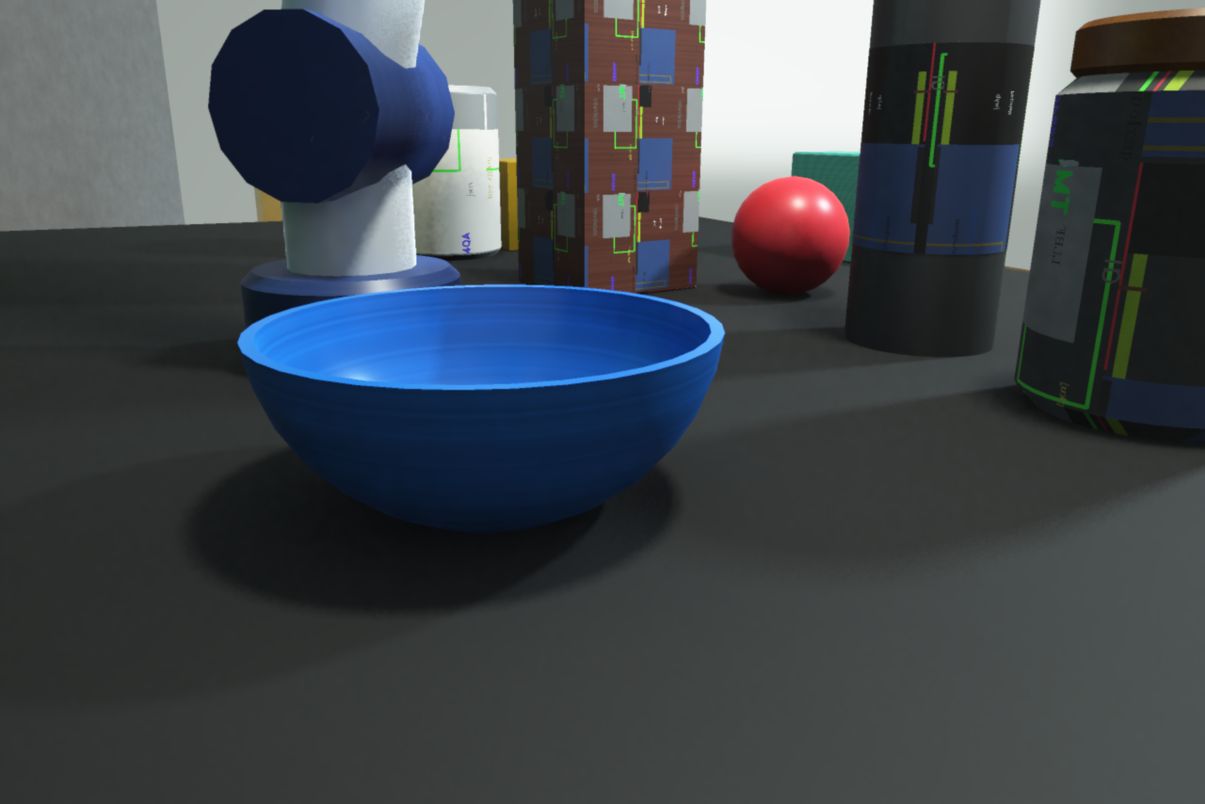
Query: In terms of distance from the camera, by what margin does the ball @ (790, 235) exceed the bowl @ (485, 429)? Round it.
Result: 28 centimeters
Query: Distance from the ball @ (790, 235) to the spot at pixel (548, 51)? Round it.
Result: 15 centimeters
Query: I want the one farther from the camera, the spot at pixel (1174, 562) or the spot at pixel (1203, 696).
Result: the spot at pixel (1174, 562)
Query: Report the point-to-point distance between the bowl @ (485, 429) and the spot at pixel (310, 432). Round it.
Result: 4 centimeters
Query: Along the camera's viewing axis, how much farther is the spot at pixel (1022, 116) than the spot at pixel (941, 590)? Round it.
Result: 16 centimeters
